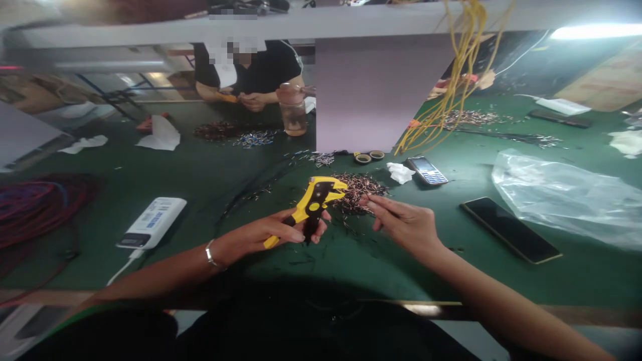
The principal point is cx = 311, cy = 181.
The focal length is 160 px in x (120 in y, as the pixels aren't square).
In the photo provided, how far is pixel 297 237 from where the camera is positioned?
0.710 feet

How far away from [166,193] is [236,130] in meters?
0.372

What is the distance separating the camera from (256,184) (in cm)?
44.4

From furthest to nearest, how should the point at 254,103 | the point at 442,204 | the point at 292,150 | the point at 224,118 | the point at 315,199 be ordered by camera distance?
the point at 224,118 → the point at 254,103 → the point at 292,150 → the point at 442,204 → the point at 315,199

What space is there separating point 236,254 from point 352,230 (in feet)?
0.760

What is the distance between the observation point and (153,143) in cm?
56.5

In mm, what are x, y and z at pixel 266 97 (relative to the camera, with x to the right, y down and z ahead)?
(-186, -462, 658)

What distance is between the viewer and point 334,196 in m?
0.256

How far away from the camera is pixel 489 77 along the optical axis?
554mm

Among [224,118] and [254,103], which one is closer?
[254,103]

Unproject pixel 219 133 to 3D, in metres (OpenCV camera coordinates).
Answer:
(-0.343, -0.242, 0.595)

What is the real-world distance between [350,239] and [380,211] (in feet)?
0.475

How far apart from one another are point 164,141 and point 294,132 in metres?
0.456

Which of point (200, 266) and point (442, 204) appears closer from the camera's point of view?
point (200, 266)

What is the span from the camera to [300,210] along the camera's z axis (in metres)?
0.239

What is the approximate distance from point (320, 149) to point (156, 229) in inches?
19.15

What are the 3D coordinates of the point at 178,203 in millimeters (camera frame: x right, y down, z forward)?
(-332, 69, 397)

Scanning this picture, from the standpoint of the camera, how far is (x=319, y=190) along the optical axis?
0.754ft

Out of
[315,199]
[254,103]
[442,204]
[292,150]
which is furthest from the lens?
[254,103]

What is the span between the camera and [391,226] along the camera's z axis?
0.222m

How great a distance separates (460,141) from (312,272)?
68.1 cm

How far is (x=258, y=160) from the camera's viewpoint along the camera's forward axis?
504 millimetres

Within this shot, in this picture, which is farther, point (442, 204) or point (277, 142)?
point (277, 142)
